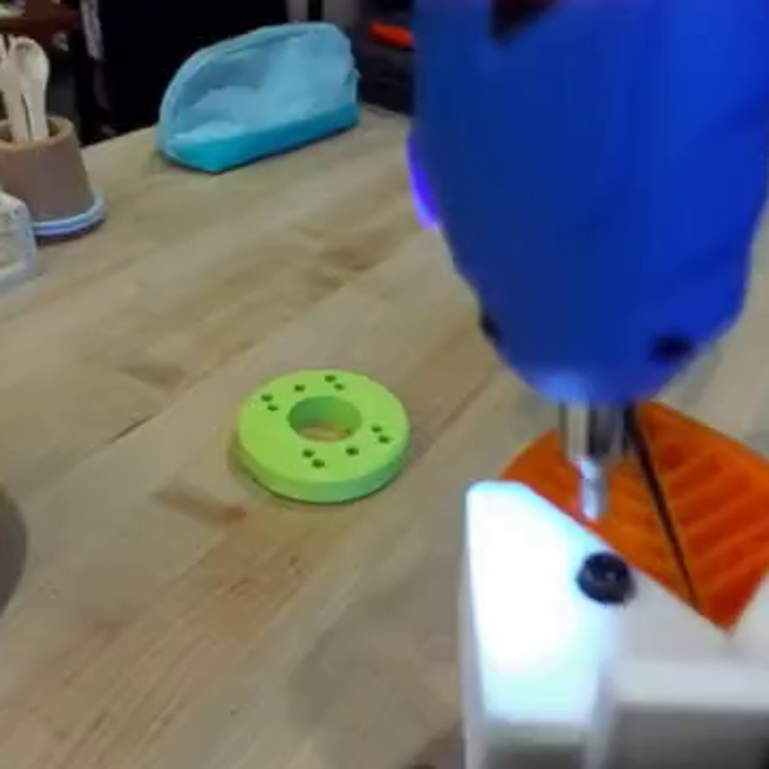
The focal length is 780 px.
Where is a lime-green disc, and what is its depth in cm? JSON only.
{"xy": [323, 430], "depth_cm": 42.3}
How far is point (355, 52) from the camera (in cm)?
83.3
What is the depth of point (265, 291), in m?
0.53
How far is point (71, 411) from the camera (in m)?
0.42
